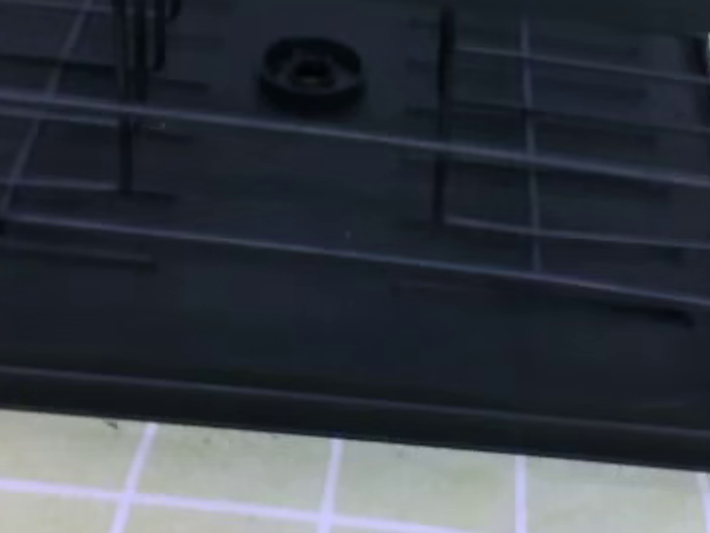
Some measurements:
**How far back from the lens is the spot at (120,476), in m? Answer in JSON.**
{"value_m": 0.313}

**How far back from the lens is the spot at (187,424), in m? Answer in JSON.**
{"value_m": 0.328}

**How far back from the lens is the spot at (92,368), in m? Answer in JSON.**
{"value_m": 0.329}

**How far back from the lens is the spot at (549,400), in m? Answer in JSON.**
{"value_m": 0.334}

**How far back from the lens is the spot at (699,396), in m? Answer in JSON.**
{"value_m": 0.338}

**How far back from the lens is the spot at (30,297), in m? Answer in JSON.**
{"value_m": 0.346}

